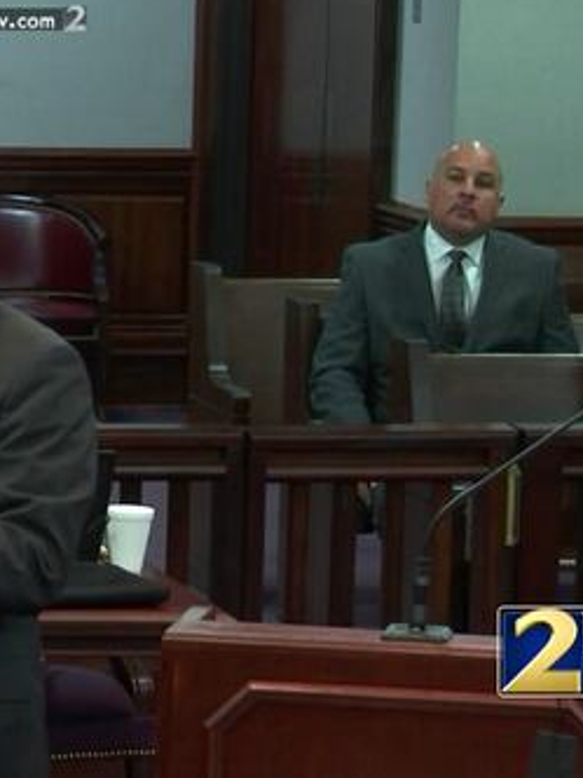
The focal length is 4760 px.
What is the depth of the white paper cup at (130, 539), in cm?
819.9
